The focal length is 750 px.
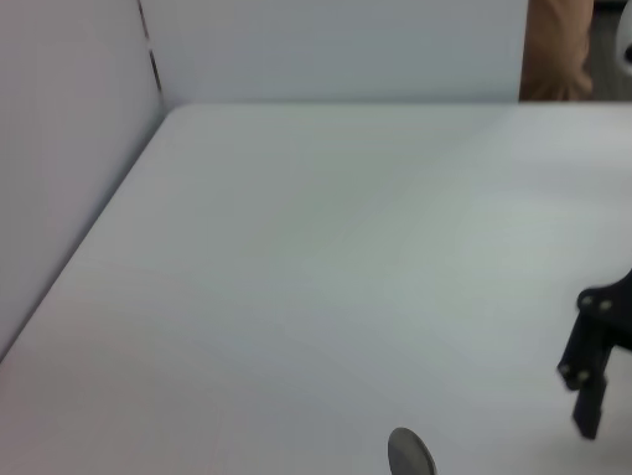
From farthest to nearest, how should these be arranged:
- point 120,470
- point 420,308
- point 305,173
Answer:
point 305,173
point 420,308
point 120,470

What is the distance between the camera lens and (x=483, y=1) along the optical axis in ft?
2.534

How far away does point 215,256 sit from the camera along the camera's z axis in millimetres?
667

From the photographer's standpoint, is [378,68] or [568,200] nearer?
[568,200]

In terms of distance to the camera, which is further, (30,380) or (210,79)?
(210,79)

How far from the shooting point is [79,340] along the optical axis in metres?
0.591

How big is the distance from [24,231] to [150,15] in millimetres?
343

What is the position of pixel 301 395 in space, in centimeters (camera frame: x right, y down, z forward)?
(-1.0, 11.0, 52.7)

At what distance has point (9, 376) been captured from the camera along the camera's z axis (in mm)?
564

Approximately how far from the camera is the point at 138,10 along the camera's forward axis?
2.651 feet

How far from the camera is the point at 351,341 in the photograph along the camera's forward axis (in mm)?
567

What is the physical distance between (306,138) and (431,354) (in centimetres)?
35.6

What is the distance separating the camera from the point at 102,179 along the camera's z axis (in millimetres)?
739

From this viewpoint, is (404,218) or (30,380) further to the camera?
(404,218)

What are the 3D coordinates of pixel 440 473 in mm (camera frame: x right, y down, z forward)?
(76, 145, 468)

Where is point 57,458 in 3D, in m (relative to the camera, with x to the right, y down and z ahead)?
(-0.170, 0.146, 0.500)

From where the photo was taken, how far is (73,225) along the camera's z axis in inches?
26.92

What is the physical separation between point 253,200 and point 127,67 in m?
0.198

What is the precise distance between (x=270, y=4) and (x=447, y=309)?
0.407m

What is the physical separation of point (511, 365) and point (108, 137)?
44.5 cm

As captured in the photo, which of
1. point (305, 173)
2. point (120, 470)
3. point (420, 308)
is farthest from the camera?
point (305, 173)

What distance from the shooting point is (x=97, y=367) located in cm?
56.6

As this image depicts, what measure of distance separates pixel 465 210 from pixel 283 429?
295mm
